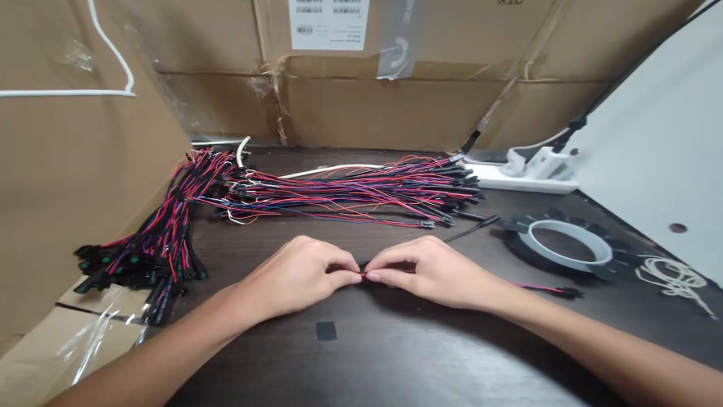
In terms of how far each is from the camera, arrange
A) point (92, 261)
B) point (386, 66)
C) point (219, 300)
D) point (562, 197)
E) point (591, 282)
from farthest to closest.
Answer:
1. point (562, 197)
2. point (386, 66)
3. point (591, 282)
4. point (92, 261)
5. point (219, 300)

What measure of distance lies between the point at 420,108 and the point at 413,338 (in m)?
0.434

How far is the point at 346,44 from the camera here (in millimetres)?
356

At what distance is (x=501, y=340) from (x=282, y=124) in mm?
505

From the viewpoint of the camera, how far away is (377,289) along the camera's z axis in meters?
0.279

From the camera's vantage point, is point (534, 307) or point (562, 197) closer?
point (534, 307)

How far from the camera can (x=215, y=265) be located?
0.923 ft

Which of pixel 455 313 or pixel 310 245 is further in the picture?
pixel 455 313

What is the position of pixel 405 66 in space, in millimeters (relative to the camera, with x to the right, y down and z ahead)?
(59, -260, 385)

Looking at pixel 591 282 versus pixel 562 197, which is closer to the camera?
pixel 591 282

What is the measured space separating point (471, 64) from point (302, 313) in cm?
47.5

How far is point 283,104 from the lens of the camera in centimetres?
43.7

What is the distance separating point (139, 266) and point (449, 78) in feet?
1.697

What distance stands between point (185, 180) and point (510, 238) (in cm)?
49.1

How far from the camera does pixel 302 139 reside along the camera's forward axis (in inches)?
20.39

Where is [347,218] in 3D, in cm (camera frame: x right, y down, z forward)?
(-2.2, 2.8, 36.2)

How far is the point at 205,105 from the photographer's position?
43.1 cm

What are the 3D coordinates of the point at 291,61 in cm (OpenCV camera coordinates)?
(-10.6, -27.9, 37.2)

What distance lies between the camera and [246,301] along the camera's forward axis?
184 mm

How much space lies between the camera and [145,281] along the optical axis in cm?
23.9

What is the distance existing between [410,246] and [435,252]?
0.024 m

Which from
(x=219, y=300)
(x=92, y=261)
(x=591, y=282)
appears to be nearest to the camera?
(x=219, y=300)

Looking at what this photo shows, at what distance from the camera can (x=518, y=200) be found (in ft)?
1.456
